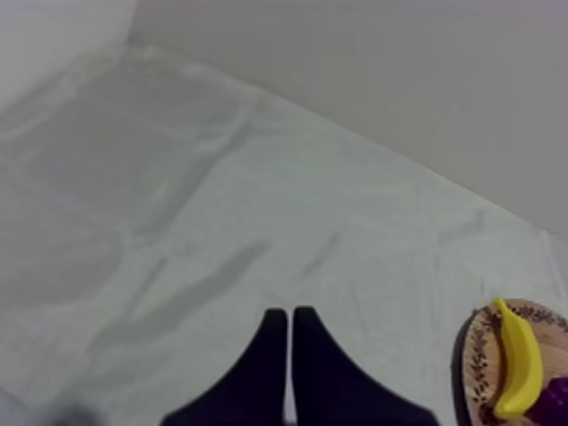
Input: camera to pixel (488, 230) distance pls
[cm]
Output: 60.6cm
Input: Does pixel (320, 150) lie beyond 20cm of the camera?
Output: Yep
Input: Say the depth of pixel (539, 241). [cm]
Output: 64.7cm
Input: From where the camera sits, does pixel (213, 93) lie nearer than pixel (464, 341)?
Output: Nope
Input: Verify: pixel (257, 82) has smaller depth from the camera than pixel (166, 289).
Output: Nope
